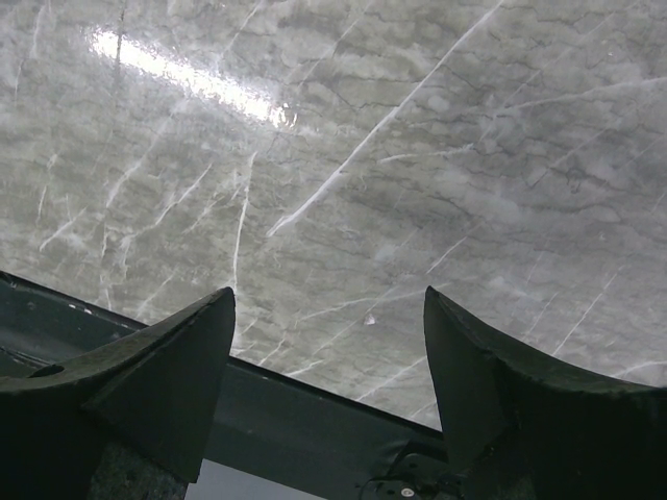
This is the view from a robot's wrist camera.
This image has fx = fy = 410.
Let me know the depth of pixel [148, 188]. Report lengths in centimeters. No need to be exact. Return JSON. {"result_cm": 23}
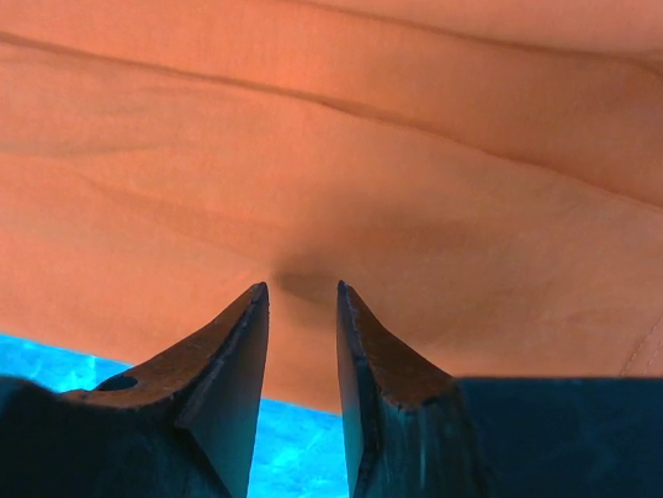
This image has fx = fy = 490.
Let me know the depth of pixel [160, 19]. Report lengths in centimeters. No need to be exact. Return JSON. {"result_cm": 13}
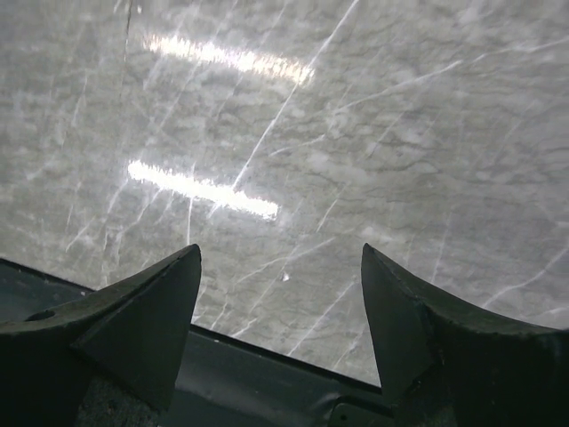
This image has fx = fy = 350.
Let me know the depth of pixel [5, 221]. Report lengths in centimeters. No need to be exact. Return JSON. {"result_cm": 34}
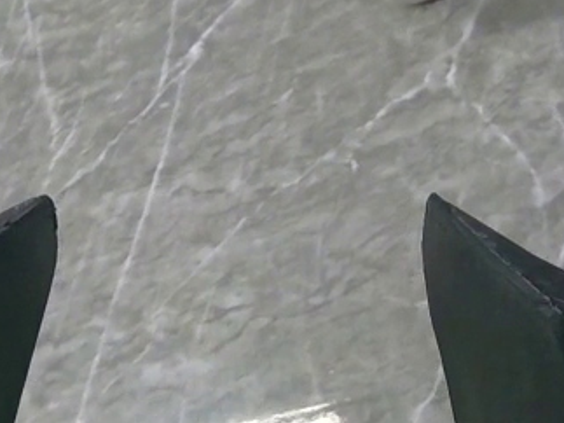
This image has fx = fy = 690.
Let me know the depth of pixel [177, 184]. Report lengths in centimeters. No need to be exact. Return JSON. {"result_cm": 52}
